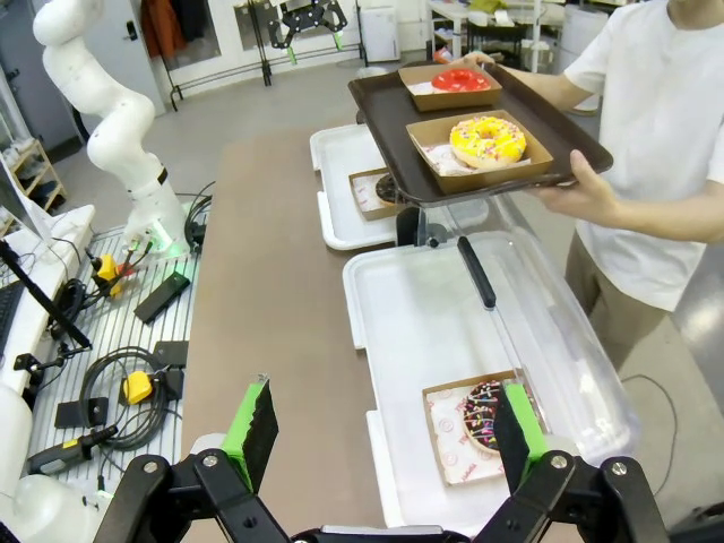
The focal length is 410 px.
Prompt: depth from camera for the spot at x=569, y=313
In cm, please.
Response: 54.4 cm

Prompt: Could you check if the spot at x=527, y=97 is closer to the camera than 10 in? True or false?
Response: False

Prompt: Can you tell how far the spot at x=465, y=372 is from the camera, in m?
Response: 0.533 m

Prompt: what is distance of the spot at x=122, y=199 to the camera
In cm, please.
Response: 257.3 cm

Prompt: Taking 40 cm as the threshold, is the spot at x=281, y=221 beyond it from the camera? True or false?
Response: True

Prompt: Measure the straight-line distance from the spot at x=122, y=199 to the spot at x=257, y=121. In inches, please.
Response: 47.6 in

